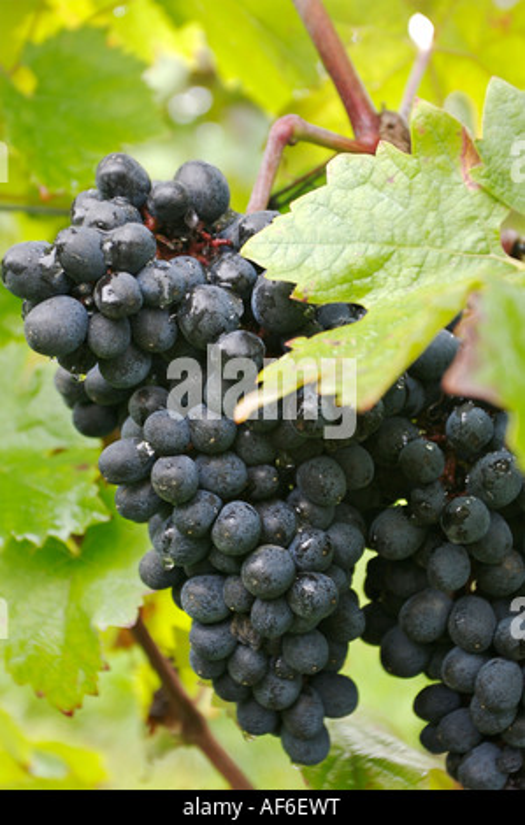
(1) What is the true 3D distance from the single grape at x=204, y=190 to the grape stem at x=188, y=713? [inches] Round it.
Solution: 8 in
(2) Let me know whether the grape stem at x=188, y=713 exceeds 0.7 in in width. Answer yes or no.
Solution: no
